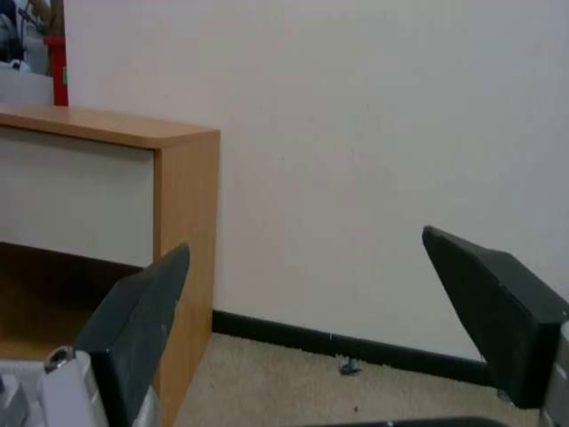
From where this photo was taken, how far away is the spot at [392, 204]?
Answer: 77.8 centimetres
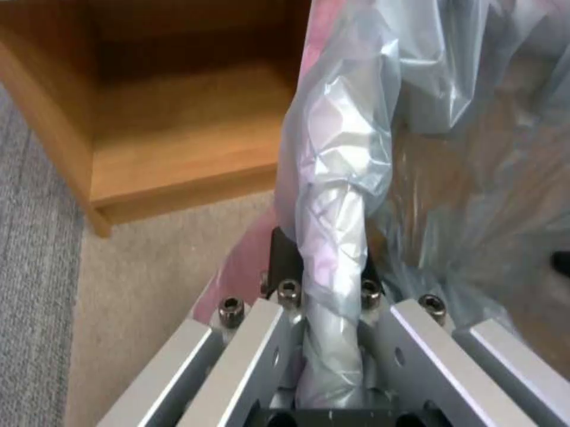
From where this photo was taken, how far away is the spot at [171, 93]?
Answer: 51.2 centimetres
